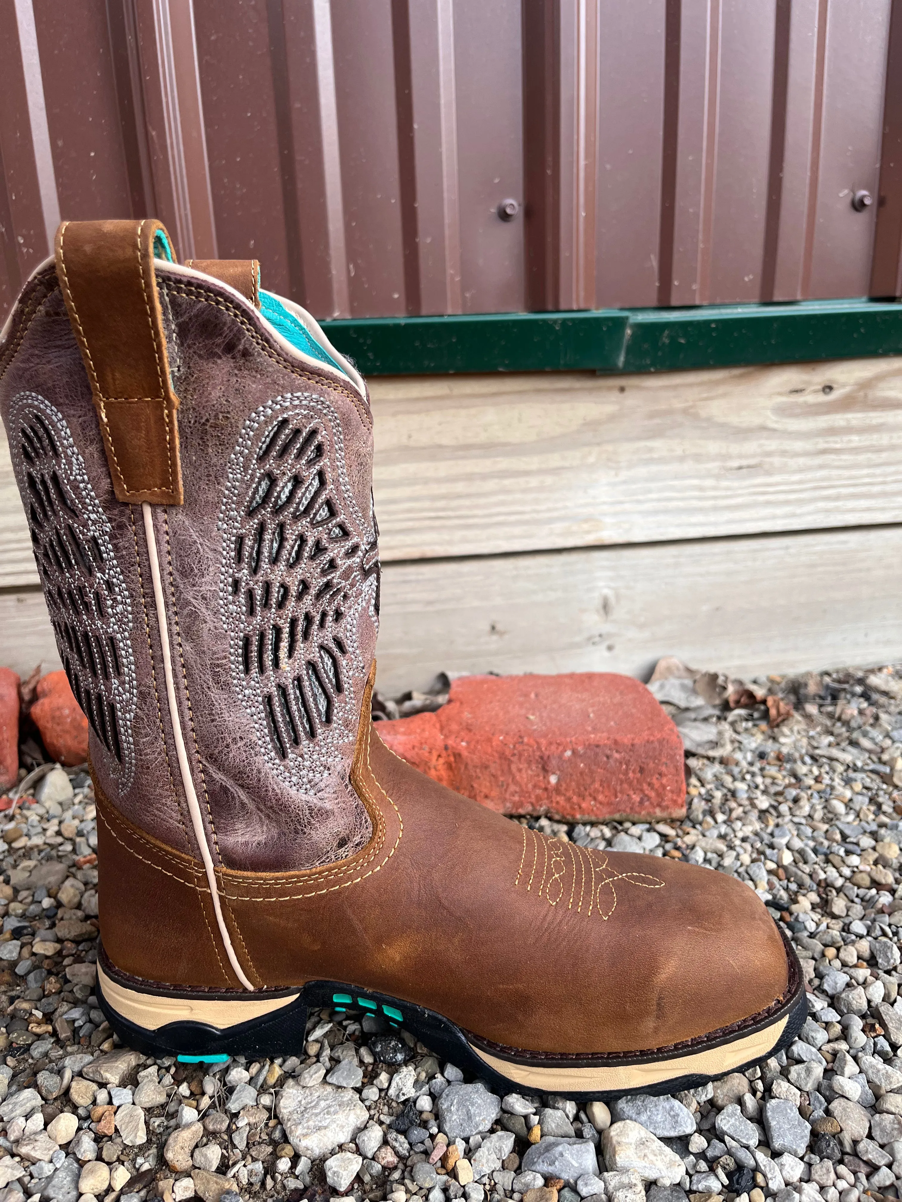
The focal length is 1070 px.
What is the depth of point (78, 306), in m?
0.333
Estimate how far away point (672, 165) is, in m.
0.682
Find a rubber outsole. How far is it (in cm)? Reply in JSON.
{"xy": [447, 1040], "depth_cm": 43.4}
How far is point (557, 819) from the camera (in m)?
0.633
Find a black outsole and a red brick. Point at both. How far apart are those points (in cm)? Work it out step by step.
Black outsole: at (419, 1027), depth ≈ 43.8 cm
Red brick: at (551, 746), depth ≈ 62.5 cm
Gap in the image plane ≈ 11.4 cm
Depth gap = 62.5 - 43.8 = 18.7 cm
Straight-line distance = √(gap in the image plane² + depth gap²) = √(11.4² + 18.7²) = 21.9 cm
